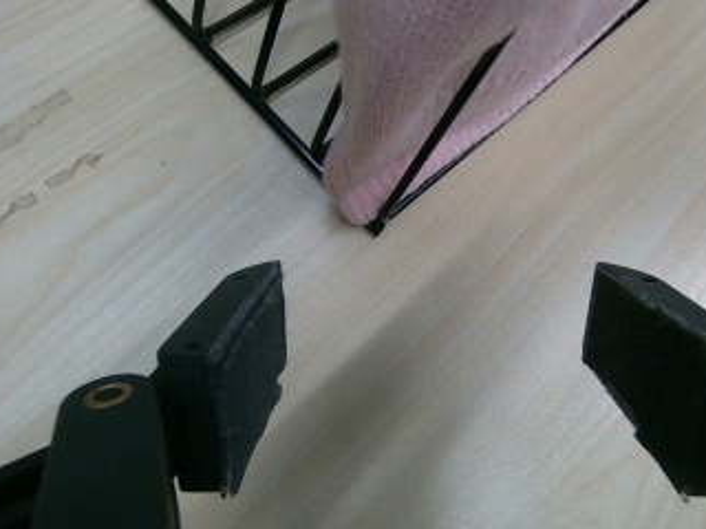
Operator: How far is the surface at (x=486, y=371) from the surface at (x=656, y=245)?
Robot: 81 mm
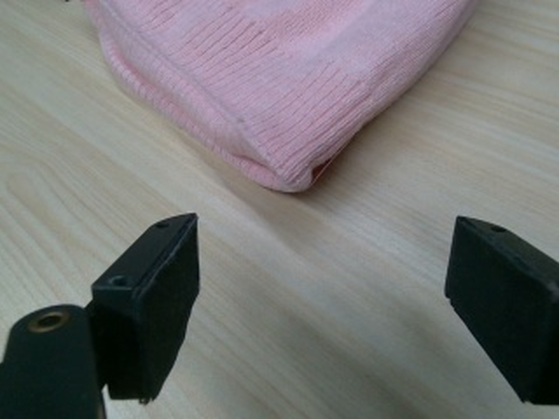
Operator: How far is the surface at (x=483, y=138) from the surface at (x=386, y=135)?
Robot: 37 mm
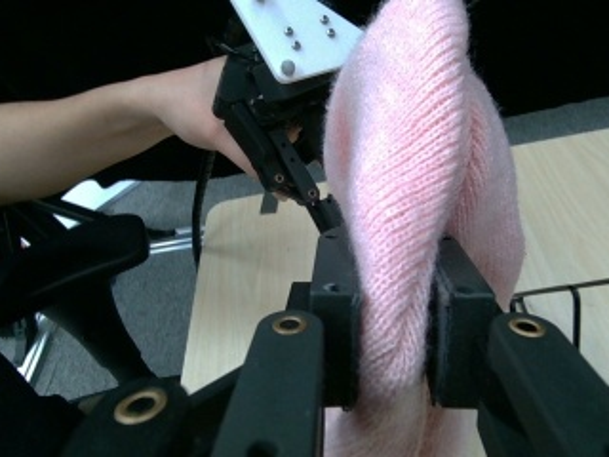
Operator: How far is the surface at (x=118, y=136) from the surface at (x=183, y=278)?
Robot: 1024 mm
